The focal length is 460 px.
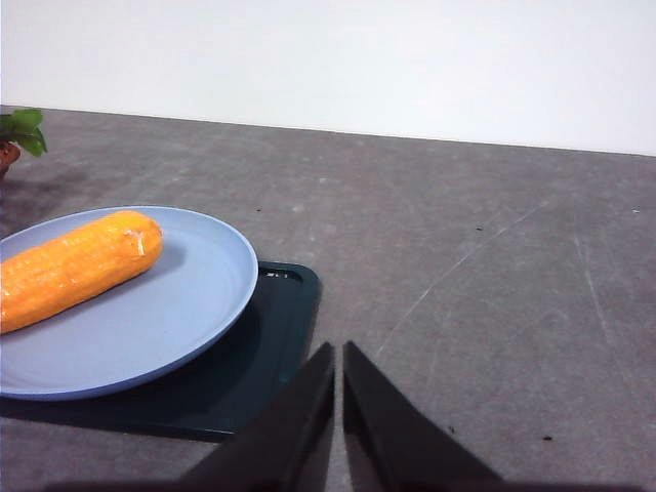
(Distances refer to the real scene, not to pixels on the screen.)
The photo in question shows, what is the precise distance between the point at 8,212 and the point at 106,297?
0.660 ft

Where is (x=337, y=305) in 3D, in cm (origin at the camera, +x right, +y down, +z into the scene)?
(0.1, 4.6, 34.7)

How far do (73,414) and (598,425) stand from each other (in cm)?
29.0

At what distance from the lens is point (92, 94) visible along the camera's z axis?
2.399 feet

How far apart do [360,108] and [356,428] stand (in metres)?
0.65

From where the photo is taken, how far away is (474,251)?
42.7cm

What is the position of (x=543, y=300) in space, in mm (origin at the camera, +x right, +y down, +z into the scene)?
(163, 44, 366)

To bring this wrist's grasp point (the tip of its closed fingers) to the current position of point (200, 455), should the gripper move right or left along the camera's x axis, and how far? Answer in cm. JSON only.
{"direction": "left", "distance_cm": 7.0}

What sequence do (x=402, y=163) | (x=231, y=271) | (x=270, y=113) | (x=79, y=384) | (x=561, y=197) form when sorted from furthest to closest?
(x=270, y=113), (x=402, y=163), (x=561, y=197), (x=231, y=271), (x=79, y=384)

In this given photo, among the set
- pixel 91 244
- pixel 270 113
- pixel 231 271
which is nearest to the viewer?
pixel 91 244

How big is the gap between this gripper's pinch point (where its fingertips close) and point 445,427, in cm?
16.4

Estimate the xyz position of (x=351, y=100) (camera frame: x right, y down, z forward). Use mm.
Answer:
(22, -215, 692)

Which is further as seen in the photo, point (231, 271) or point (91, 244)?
point (231, 271)

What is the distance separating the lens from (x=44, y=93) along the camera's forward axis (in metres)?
0.74

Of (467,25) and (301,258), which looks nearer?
(301,258)

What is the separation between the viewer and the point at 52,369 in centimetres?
27.1

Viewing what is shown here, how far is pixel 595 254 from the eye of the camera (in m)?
0.43

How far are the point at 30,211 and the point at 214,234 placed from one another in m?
0.21

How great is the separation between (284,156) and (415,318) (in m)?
0.35

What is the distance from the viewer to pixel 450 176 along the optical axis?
0.58m

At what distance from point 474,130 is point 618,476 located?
0.55 m

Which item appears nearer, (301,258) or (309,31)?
(301,258)

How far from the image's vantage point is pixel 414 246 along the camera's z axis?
1.405 ft

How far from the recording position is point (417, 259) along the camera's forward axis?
1.341ft

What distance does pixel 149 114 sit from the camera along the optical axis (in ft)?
2.42

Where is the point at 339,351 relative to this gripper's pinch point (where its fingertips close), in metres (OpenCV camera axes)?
(0.000, -0.004, -0.011)

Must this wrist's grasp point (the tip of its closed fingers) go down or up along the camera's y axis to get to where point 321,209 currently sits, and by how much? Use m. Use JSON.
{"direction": "up", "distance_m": 0.066}
